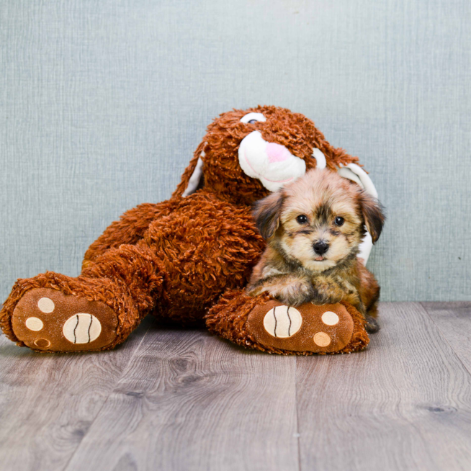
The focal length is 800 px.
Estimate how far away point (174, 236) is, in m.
0.842
